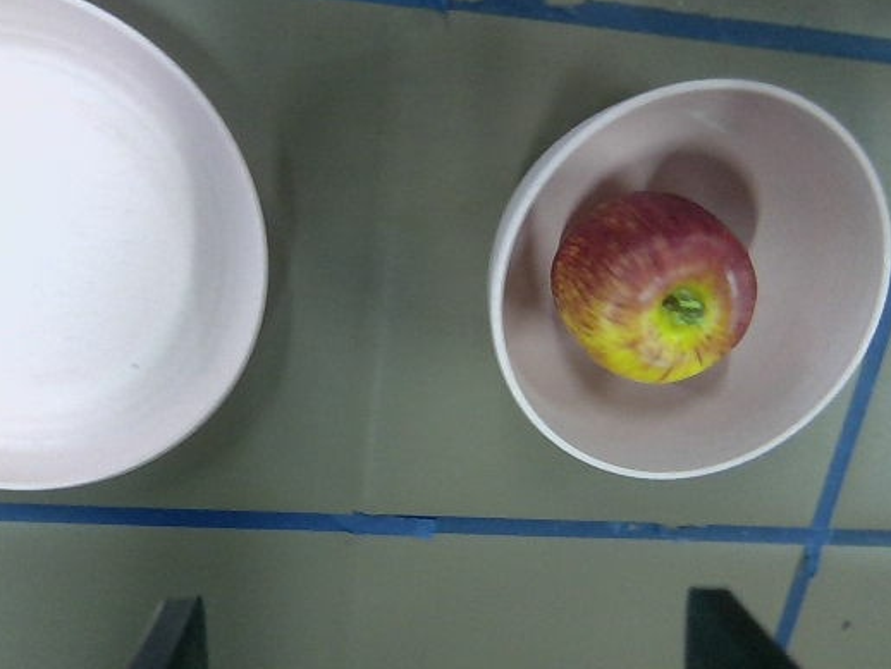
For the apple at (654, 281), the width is 0.066 metres.
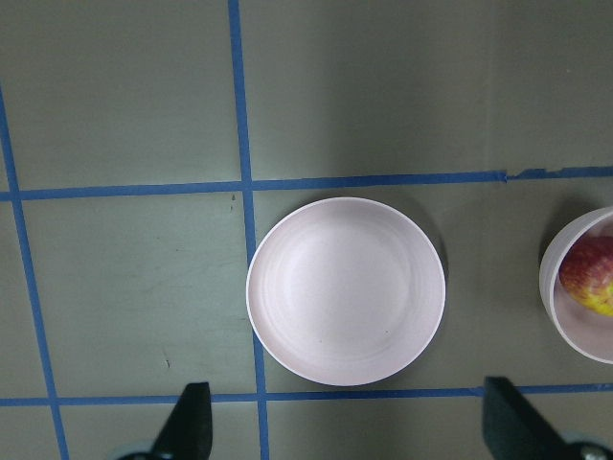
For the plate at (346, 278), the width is 0.198 metres.
